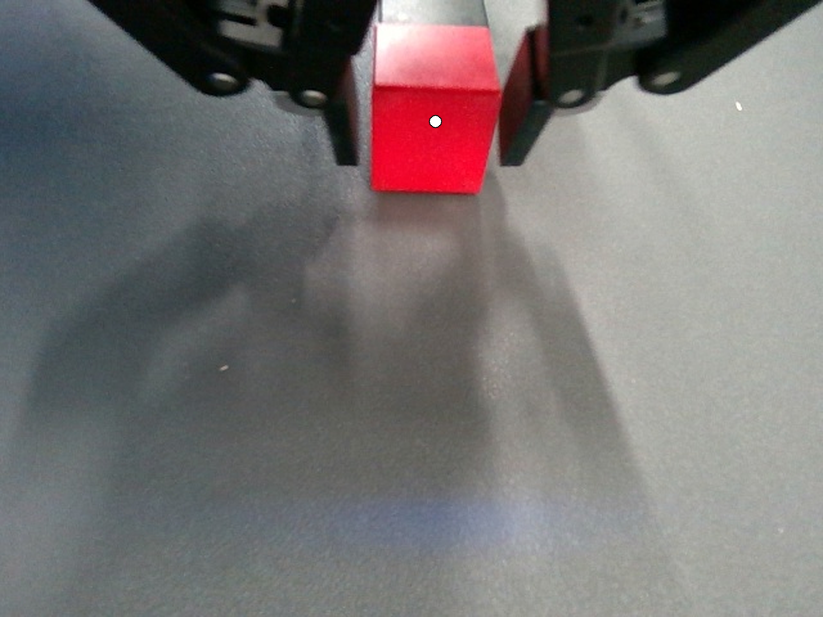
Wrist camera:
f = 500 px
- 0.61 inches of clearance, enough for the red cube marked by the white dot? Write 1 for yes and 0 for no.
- 0
